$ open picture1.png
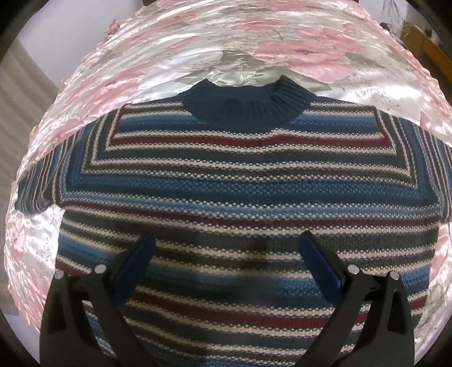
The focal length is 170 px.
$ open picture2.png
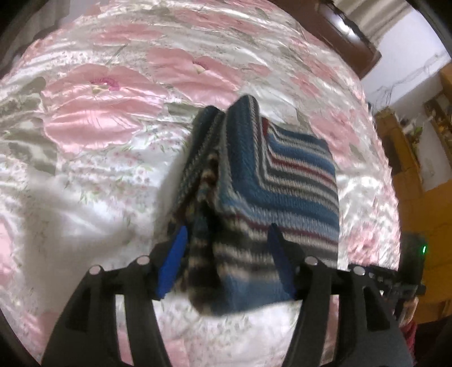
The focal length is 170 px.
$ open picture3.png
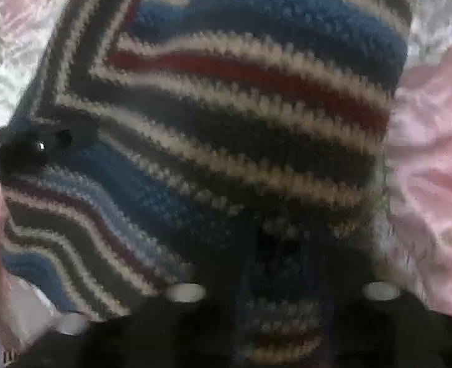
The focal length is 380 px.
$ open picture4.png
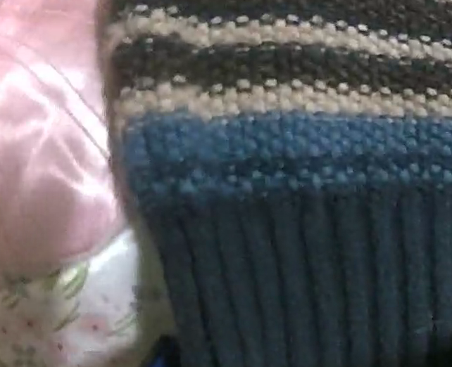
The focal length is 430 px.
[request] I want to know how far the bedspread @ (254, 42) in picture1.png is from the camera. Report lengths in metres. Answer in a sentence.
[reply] Measured from the camera, the bedspread @ (254, 42) in picture1.png is 0.295 m away.
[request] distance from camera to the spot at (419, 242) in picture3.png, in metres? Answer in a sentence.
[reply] Judging by eye, the spot at (419, 242) in picture3.png is 0.149 m from the camera.
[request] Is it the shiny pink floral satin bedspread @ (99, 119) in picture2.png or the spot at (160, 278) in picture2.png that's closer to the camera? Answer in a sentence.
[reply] Weighing the shiny pink floral satin bedspread @ (99, 119) in picture2.png against the spot at (160, 278) in picture2.png for camera distance, the nearer is the spot at (160, 278) in picture2.png.
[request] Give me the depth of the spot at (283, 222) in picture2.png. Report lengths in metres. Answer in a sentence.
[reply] Relative to the camera, the spot at (283, 222) in picture2.png sits at a depth of 0.177 m.
